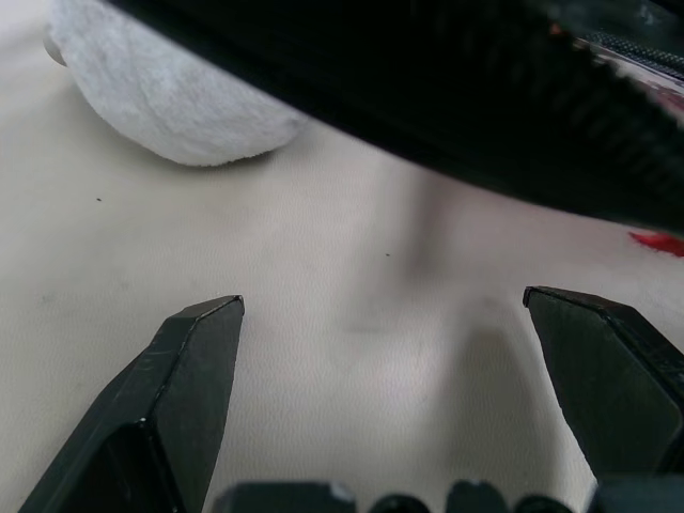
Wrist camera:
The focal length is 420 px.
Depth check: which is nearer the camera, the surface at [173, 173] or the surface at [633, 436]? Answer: The surface at [633, 436]
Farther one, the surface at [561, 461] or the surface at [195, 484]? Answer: The surface at [561, 461]
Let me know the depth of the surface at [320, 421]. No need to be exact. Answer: 10cm
